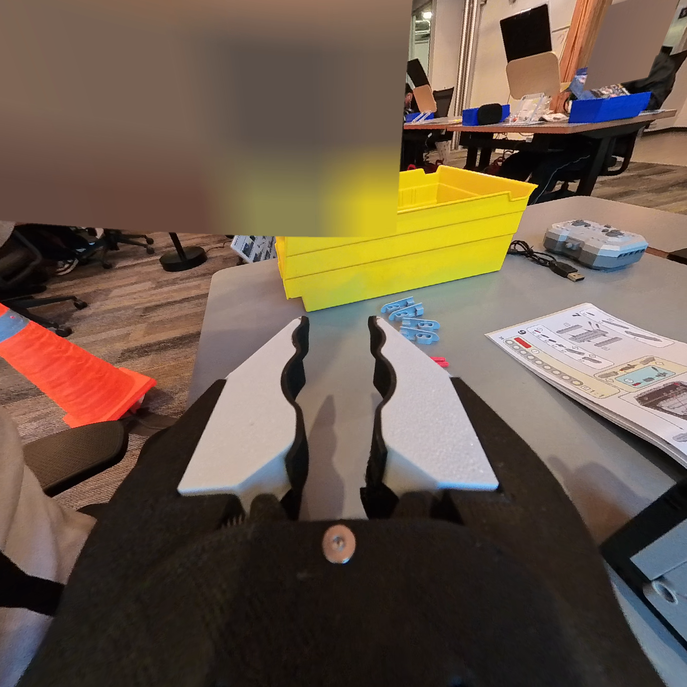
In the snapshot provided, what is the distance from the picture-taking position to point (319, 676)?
0.04m

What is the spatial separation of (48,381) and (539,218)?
4.897 feet

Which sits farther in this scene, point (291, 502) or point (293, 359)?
point (291, 502)

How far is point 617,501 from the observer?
161 millimetres

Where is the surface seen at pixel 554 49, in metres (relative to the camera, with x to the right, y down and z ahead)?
(3.084, -4.285, 4.207)

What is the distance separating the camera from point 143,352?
1559mm

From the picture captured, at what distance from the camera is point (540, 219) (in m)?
0.52

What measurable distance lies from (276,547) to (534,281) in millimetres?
408

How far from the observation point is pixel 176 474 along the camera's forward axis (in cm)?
6.5

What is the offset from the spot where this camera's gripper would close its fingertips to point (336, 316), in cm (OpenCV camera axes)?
(-0.7, -1.9, 18.8)

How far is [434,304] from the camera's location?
338mm

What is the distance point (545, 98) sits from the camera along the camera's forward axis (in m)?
1.84

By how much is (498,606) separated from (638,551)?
0.457ft

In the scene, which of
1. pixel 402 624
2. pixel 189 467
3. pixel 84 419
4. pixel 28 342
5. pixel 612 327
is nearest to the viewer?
pixel 402 624

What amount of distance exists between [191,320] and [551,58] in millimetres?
2589

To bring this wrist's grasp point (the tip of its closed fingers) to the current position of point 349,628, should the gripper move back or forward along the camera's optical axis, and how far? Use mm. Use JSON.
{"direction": "back", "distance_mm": 112}

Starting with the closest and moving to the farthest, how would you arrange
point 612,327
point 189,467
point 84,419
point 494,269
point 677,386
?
point 189,467, point 677,386, point 612,327, point 494,269, point 84,419

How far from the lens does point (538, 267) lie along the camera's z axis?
38.0 cm

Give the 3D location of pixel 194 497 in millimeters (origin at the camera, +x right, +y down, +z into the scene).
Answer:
(-32, 33, 62)

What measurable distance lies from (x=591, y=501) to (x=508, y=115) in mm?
2968

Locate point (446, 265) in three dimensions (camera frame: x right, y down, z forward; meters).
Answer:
(0.127, -0.097, 0.356)

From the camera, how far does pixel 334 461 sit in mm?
198

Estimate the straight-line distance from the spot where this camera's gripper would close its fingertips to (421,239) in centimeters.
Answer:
21.8

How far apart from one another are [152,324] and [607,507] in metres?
2.11

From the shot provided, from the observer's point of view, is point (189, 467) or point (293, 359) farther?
point (293, 359)

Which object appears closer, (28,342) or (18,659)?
(18,659)

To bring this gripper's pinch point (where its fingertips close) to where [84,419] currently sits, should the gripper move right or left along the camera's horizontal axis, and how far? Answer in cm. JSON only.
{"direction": "left", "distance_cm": 98.3}
